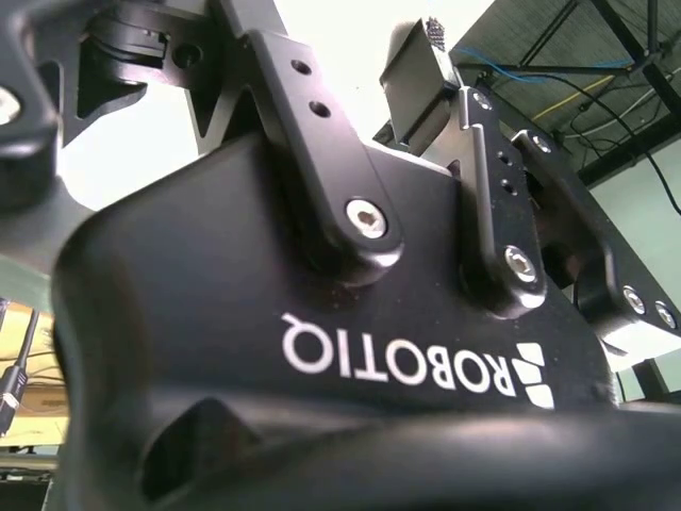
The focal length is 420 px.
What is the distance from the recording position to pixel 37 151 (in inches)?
2.58

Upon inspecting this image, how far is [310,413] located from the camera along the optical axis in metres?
0.061

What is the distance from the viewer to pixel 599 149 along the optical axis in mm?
1546

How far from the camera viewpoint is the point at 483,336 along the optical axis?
3.34 inches

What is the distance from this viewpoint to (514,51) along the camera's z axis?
1212 mm

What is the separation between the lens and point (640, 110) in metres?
1.428

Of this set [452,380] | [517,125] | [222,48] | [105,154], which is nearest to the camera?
[452,380]

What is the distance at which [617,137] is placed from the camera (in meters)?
1.517

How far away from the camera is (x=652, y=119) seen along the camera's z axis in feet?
4.779

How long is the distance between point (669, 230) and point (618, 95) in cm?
47.6

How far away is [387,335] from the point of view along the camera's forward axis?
7.5cm

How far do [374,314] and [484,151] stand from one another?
6.3 centimetres

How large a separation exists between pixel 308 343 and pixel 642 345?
0.326 ft

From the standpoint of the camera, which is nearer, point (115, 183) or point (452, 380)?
point (452, 380)

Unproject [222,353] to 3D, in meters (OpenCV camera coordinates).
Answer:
(-0.016, 0.014, 0.060)

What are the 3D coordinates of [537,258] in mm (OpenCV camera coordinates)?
(46, 1, 97)

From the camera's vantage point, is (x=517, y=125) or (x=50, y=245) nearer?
(x=50, y=245)

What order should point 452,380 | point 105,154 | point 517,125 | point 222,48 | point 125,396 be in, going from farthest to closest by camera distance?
1. point 517,125
2. point 105,154
3. point 222,48
4. point 452,380
5. point 125,396

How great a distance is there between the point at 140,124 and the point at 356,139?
33.8cm

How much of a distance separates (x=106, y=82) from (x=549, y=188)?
5.25 inches

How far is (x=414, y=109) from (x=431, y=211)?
0.069 meters

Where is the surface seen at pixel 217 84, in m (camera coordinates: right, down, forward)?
(-0.034, -0.049, 0.120)
